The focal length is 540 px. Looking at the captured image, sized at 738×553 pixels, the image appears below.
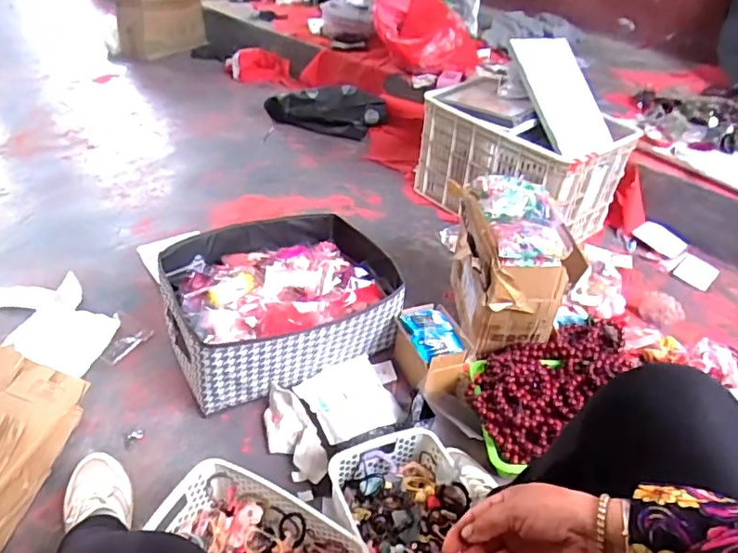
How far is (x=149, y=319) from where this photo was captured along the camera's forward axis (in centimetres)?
118.5

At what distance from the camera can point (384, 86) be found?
2356 mm

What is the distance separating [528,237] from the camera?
100.2cm

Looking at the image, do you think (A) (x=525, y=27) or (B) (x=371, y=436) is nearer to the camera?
(B) (x=371, y=436)

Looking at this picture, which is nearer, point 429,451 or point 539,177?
point 429,451

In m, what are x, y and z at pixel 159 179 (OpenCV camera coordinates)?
(-0.680, -0.314, 1.748)

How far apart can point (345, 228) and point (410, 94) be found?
1130 millimetres

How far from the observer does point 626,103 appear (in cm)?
191.5

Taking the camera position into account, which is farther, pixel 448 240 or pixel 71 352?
pixel 448 240

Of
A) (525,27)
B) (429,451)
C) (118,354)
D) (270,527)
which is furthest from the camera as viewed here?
(525,27)

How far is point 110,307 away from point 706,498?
1.172 meters

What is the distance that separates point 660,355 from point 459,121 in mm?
793

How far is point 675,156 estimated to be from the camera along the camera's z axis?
1572mm

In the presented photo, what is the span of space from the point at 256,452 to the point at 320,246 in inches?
19.19

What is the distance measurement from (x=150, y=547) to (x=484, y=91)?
1467mm

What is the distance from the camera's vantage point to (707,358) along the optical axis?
43.33 inches

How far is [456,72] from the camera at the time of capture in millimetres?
2008

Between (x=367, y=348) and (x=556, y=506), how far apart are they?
69.1 cm

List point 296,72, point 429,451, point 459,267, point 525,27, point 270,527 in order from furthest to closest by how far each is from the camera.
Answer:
point 296,72
point 525,27
point 459,267
point 429,451
point 270,527

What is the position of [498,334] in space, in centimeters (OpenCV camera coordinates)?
(26.1, 11.8, 109.1)

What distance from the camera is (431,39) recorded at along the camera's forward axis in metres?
1.924

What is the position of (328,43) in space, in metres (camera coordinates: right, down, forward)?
(-0.186, -1.066, 2.463)

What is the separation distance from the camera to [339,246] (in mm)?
1227
